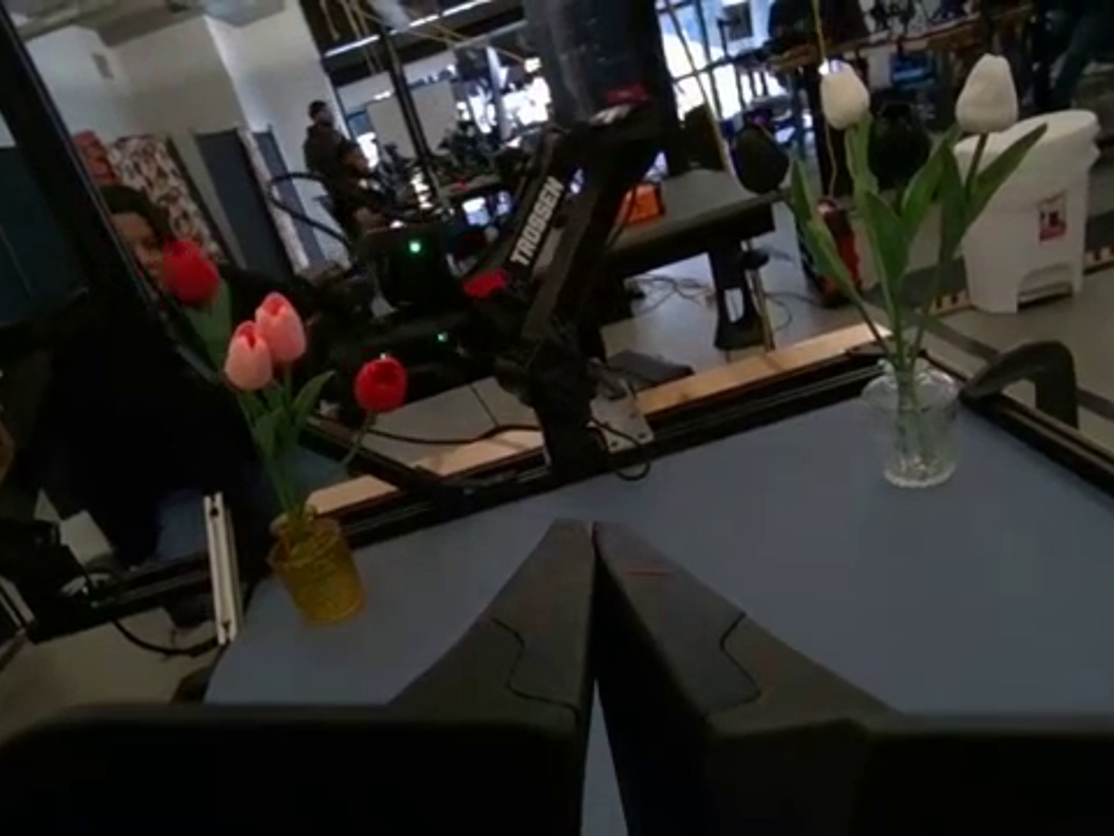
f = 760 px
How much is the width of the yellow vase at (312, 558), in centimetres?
I'd say 6.7 cm.
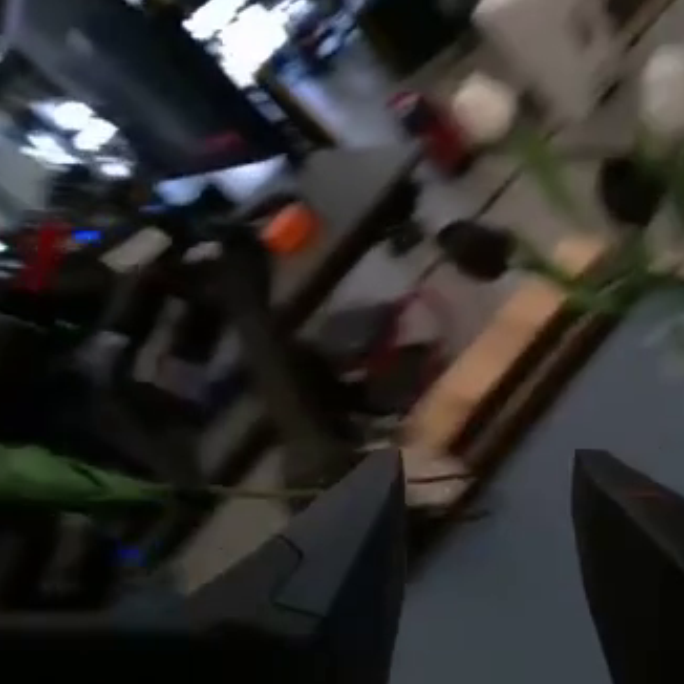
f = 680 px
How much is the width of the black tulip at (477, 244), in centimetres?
I'd say 2.9 cm.
